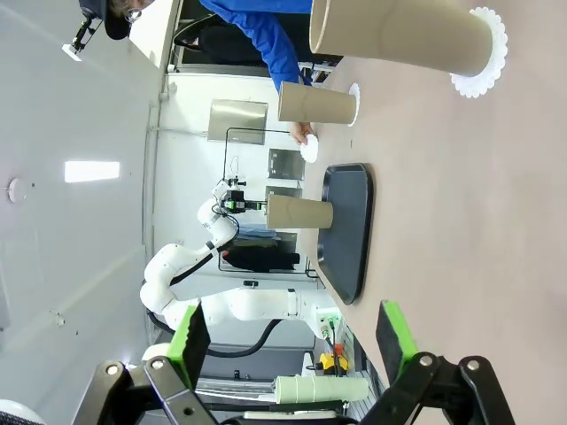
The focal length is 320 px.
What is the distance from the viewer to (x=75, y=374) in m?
2.167

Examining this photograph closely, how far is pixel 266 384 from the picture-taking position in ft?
15.593

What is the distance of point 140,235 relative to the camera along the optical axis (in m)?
3.901

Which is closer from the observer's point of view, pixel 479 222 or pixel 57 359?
pixel 479 222

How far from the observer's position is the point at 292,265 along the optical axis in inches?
173.02

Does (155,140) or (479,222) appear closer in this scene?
(479,222)

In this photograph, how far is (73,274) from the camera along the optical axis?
2278mm

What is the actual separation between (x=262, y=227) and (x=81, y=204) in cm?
239.1

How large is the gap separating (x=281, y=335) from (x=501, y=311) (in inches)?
182.58

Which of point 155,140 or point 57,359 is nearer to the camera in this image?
point 57,359

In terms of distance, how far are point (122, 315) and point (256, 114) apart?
3.108 meters

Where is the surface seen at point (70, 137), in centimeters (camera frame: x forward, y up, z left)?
(207.7, 66.2, 172.4)

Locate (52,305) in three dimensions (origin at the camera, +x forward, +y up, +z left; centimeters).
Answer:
(194.7, -65.1, 181.4)

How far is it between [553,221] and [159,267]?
1.164 m

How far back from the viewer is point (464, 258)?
0.274m

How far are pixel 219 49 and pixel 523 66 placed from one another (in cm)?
239.9

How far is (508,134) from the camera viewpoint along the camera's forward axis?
0.702ft

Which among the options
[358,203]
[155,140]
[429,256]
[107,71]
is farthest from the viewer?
[155,140]

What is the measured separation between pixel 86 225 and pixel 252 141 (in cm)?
247.1

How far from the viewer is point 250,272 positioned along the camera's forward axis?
444.7 cm

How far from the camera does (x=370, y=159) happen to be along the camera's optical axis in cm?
53.7

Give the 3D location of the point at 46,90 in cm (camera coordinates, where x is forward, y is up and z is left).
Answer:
(163.9, 90.2, 167.1)

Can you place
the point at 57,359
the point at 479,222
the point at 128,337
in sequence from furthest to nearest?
the point at 128,337 → the point at 57,359 → the point at 479,222
